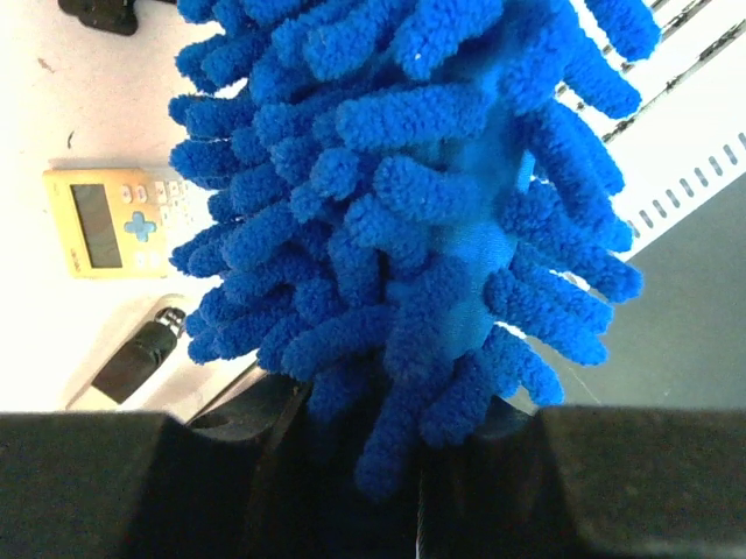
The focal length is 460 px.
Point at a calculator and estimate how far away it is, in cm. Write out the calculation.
Pixel: (120, 218)
Edge pixels: (128, 169), (128, 277)
Span in the image = 277 - 169 = 108 px
Actual span ≈ 7.7 cm
Depth = focal length · actual span / span in the image = 460 · 7.7 / 108 = 32.8 cm
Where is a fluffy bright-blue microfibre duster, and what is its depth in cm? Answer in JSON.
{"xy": [387, 227], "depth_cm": 7.3}
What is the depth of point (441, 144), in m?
0.075
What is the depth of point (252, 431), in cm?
6.6
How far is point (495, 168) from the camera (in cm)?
7.7
